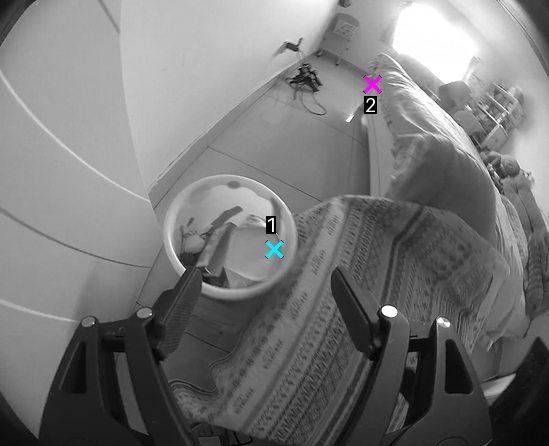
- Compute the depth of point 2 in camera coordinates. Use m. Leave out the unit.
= 1.243
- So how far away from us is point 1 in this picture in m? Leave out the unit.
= 0.294
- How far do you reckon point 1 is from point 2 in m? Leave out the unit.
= 1.649
